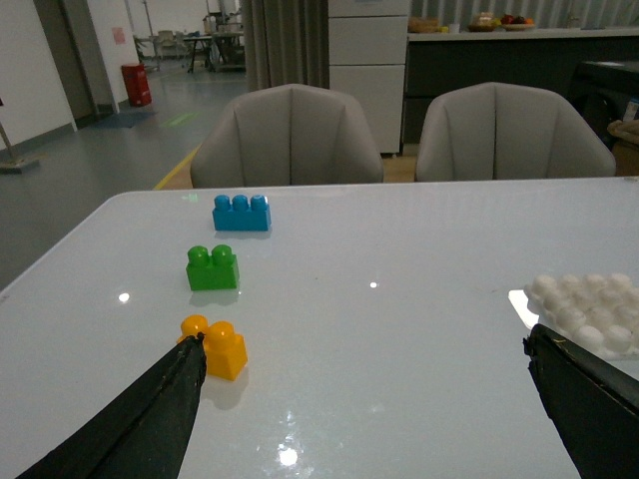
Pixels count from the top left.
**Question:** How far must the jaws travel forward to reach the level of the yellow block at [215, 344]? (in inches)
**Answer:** Approximately 8.6 inches

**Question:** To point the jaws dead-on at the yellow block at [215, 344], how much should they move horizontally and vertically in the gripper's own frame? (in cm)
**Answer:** Left 11.3 centimeters, then down 21.6 centimeters

